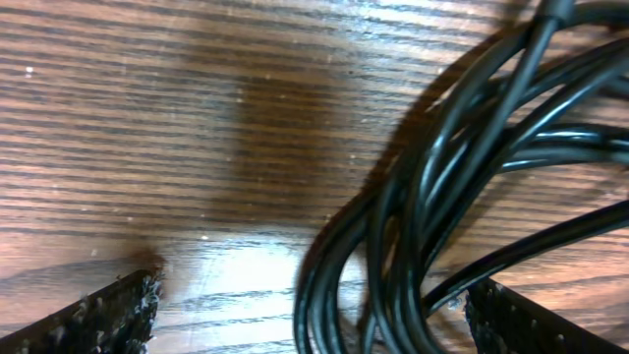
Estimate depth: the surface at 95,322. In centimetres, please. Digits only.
7.0
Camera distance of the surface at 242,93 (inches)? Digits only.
3.2
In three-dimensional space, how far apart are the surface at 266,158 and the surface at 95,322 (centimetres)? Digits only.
5.4
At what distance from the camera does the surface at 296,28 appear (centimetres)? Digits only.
7.8
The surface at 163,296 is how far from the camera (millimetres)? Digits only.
99
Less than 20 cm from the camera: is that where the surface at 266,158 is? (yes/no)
Yes.
